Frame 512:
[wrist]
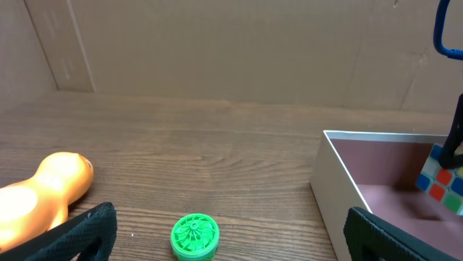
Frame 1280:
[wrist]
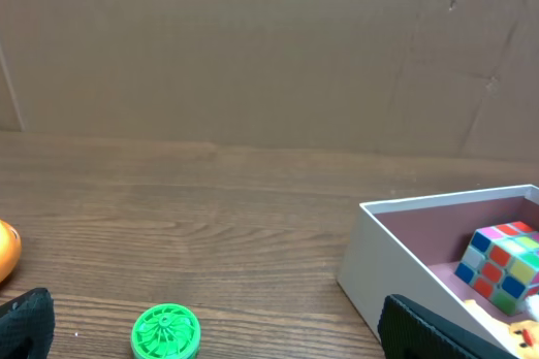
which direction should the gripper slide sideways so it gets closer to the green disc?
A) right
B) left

B

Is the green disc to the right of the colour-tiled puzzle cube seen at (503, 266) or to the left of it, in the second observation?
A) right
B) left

B

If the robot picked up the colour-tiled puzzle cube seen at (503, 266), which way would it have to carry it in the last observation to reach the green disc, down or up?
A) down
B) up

A

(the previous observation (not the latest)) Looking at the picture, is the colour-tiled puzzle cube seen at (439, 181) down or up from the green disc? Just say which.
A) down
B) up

B

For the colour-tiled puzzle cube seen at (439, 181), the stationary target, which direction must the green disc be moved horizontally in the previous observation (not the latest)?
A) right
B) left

A

